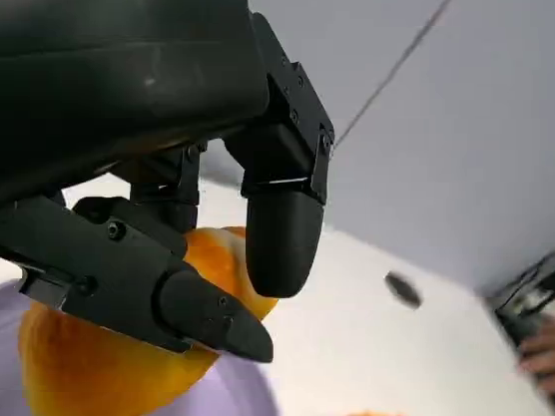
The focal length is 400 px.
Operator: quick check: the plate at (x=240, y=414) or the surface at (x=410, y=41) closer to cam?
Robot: The plate at (x=240, y=414).
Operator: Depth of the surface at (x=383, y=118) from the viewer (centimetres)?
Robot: 40.5 centimetres.
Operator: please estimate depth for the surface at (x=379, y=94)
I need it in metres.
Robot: 0.390 metres.
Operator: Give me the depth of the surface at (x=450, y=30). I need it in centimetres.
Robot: 35.5 centimetres.
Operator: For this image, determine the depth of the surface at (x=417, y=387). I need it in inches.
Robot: 13.4 inches.
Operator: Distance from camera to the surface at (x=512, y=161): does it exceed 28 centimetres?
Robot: Yes.
